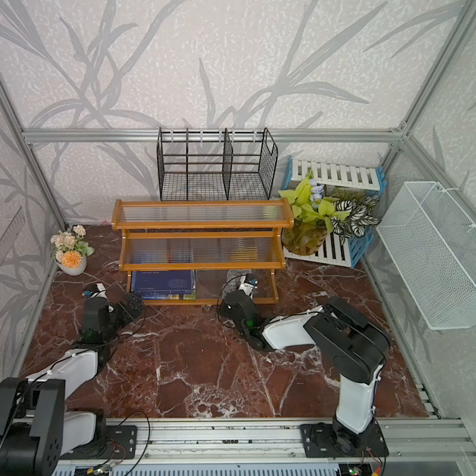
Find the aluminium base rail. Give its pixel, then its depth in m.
(431, 437), 0.771 m
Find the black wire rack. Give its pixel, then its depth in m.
(194, 164), 1.071 m
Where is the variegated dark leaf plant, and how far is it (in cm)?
(359, 205), 91.3 cm
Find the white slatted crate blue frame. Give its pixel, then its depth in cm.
(335, 179), 98.7 cm
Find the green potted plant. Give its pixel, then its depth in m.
(313, 217), 0.927 m
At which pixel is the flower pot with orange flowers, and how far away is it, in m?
(71, 253), 0.999 m
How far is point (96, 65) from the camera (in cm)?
83.1
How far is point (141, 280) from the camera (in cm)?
101.3
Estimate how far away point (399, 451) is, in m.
0.74
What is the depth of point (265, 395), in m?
0.82
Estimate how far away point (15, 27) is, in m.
0.76
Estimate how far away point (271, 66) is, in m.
0.84
